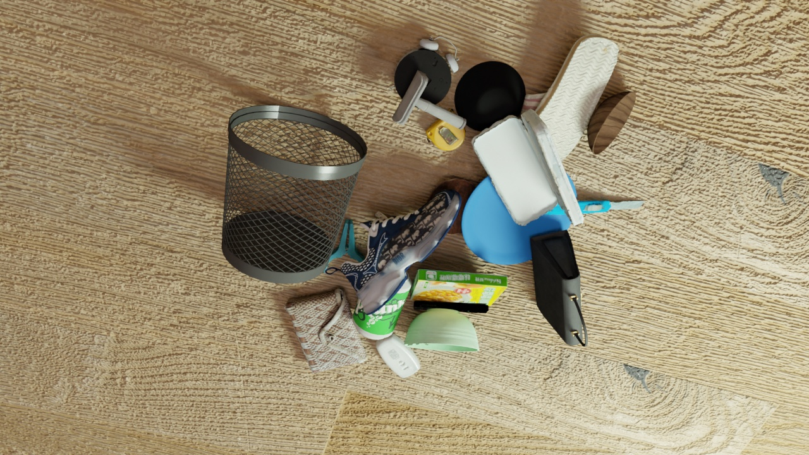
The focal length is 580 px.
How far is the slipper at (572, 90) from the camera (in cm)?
98.5
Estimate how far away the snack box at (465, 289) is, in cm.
112.1
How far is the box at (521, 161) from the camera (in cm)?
97.0
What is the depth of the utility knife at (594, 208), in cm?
108.6
